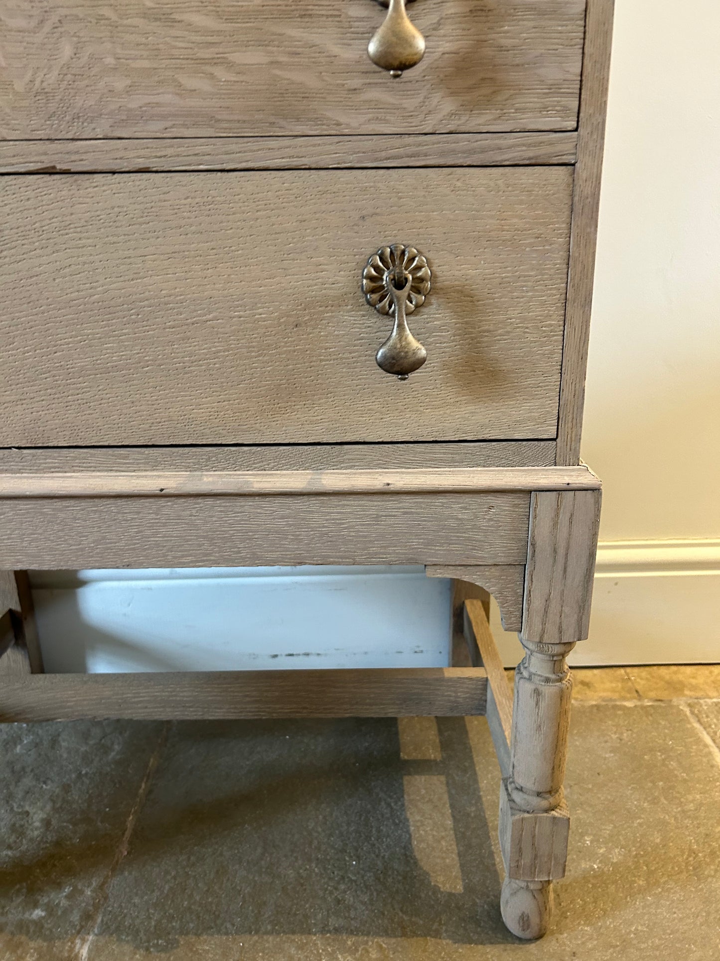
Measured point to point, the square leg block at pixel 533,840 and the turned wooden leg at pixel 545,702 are 113 millimetres apart.
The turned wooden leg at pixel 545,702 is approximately 40 millimetres in width.
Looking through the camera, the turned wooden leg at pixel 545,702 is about 693 millimetres away.
